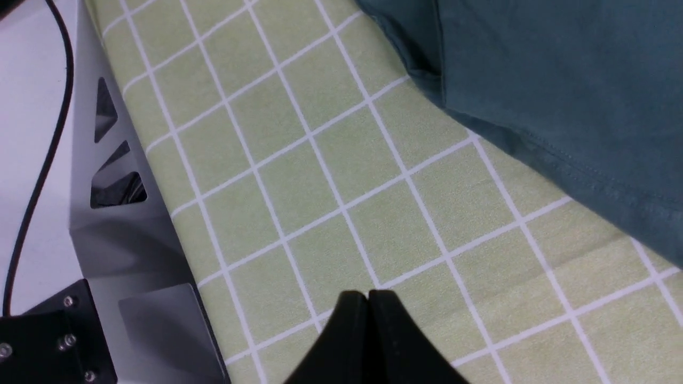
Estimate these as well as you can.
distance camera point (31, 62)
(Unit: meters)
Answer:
0.389 meters.
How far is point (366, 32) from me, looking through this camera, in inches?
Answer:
10.9 inches.
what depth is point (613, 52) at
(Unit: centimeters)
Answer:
22.8 centimeters.
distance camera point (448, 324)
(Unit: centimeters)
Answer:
24.1 centimeters.
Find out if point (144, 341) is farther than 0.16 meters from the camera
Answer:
Yes.
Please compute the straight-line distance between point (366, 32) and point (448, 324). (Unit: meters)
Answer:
0.167 meters.
